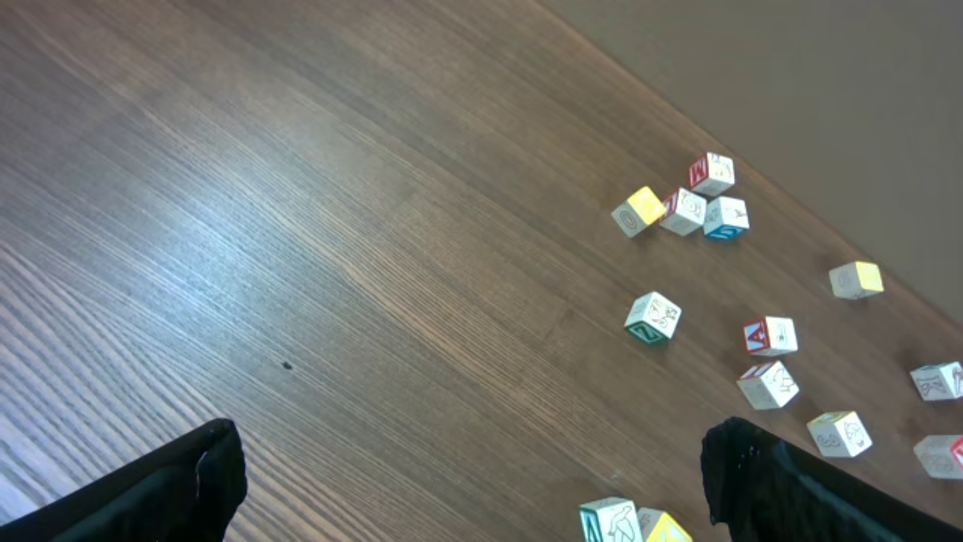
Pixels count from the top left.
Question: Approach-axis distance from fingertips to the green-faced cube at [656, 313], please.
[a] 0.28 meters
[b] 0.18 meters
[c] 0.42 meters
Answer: a

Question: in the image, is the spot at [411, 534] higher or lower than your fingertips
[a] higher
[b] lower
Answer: b

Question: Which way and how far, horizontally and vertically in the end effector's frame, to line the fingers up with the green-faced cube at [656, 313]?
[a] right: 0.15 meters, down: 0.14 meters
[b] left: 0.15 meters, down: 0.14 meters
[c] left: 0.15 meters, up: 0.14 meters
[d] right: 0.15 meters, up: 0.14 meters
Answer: a

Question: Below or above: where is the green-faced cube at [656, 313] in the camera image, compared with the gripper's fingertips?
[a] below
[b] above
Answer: b

